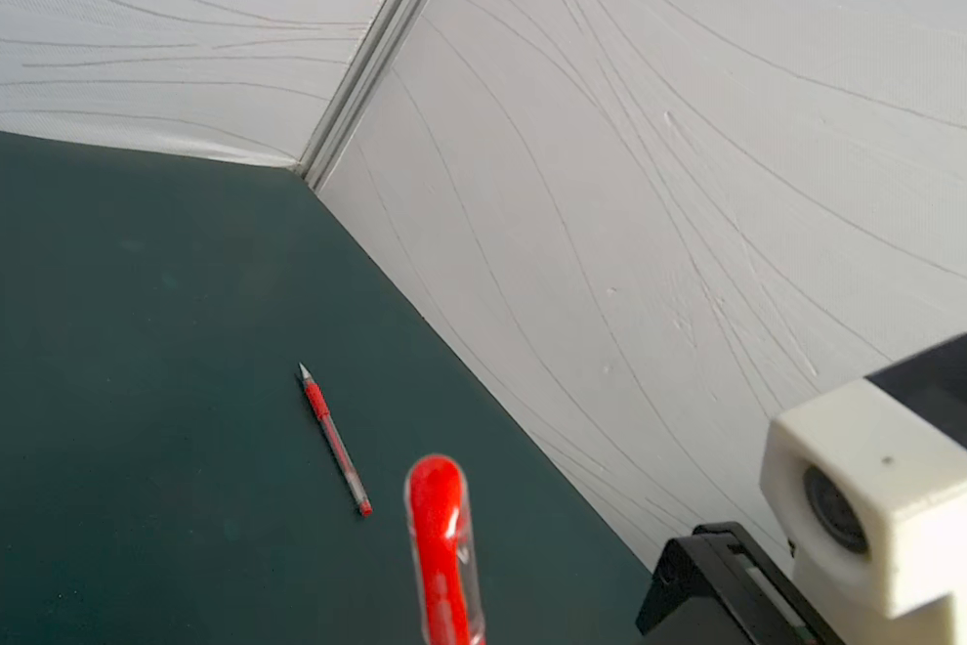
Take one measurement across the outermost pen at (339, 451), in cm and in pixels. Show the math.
True span ~ 13.2 cm
Edges: (300, 364), (368, 515)
Span in the image = sqrt((368 - 300)**2 + (515 - 364)**2) = 166 px
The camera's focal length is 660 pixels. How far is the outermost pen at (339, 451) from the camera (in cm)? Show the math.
Depth = focal length * true span / span in the image = 660 * 13.2 / 166 = 52.5 cm
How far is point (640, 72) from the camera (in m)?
0.631
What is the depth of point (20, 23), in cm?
49.1
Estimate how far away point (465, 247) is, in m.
0.761
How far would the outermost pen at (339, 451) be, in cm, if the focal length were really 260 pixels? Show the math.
Depth = focal length * true span / span in the image = 260 * 13.2 / 166 = 20.7 cm
